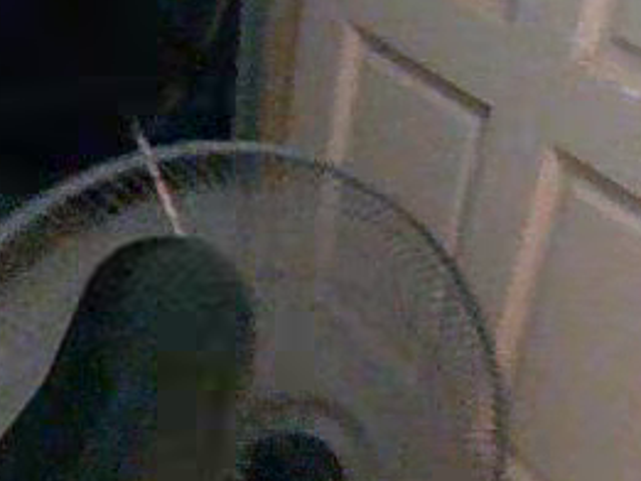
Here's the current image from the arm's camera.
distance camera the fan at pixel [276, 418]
64.0 centimeters.
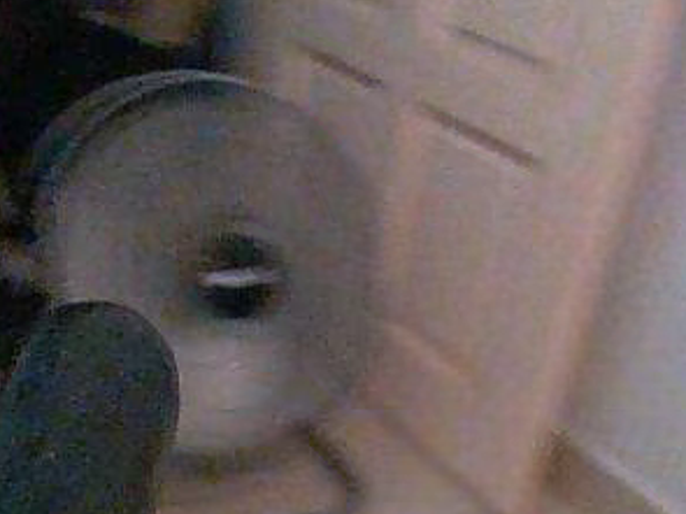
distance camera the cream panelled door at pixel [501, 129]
115.1 centimeters.
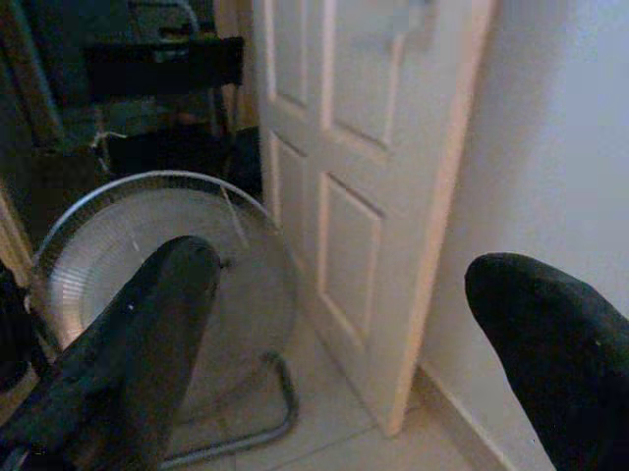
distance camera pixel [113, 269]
64.9 centimeters.
